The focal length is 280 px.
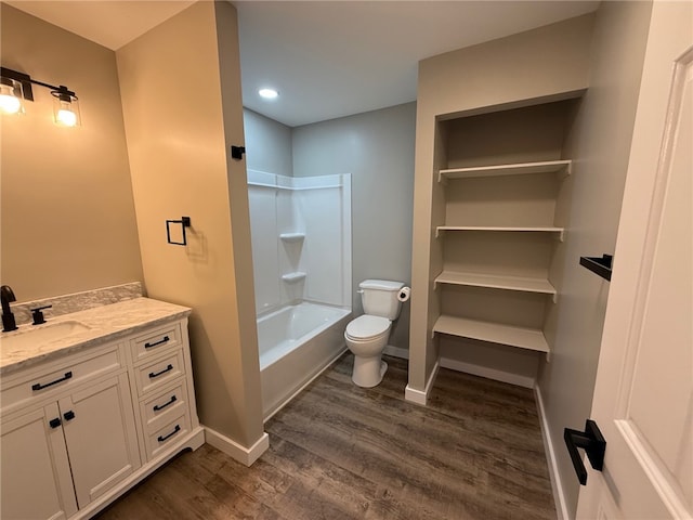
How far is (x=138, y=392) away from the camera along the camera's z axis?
1.50 metres

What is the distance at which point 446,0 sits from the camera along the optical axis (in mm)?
1353

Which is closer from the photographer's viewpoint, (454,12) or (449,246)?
(454,12)

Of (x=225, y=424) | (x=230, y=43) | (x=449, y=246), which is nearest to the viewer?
(x=230, y=43)

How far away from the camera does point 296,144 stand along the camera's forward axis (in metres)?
3.20

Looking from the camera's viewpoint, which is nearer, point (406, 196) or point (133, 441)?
point (133, 441)

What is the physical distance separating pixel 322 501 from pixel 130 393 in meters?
1.15

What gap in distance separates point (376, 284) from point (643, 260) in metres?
2.28

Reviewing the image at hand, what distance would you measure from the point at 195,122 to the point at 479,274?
90.1 inches

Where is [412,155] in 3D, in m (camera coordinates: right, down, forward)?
(0.62, -0.98, 2.63)

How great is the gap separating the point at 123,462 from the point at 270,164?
2556mm

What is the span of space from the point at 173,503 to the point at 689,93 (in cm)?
231

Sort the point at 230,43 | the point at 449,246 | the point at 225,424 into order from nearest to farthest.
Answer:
1. the point at 230,43
2. the point at 225,424
3. the point at 449,246

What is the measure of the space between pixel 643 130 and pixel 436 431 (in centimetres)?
199

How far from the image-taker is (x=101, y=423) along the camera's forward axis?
1.37m

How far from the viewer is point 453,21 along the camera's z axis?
4.88 feet

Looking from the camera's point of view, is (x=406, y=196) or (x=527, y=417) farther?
(x=406, y=196)

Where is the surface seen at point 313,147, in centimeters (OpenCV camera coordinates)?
(-37, -124, 310)

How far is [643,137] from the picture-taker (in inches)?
20.2

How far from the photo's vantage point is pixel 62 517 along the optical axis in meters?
1.25

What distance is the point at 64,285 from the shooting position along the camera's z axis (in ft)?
5.37

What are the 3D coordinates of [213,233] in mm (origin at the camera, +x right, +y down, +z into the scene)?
(-731, -146, 1539)

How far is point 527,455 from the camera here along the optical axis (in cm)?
172
